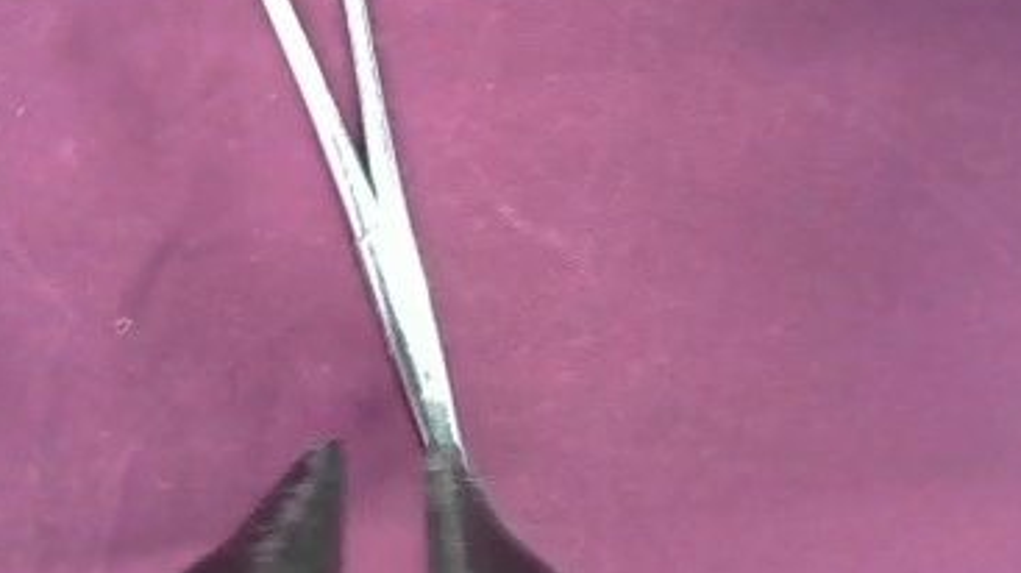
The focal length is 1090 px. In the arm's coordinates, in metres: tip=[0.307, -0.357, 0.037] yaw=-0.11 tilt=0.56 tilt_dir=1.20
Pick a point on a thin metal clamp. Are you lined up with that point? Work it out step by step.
Thin metal clamp: pixel (407, 290)
Spot straight below the gripper: (371, 401)
Gap right in the picture ≈ 0.006 m
Gap up in the picture ≈ 0.018 m
Picture right, in the arm's axes = (cos(yaw), sin(yaw)) = (cos(-0.11), sin(-0.11)) = (0.994, -0.110)
Picture up, in the arm's axes = (-sin(yaw), cos(yaw)) = (0.110, 0.994)
Move = gap right × picture right + gap up × picture up = 0.006 × (0.994, -0.110) + 0.018 × (0.110, 0.994) = (0.008, 0.017) m
Target = tip + move = (0.307, -0.357) + (0.008, 0.017) = (0.315, -0.340) m
Length of the move = √(0.008² + 0.017²) = 0.019 m
Lined up (within 0.02 m)? 0.019 < 0.02, so yes
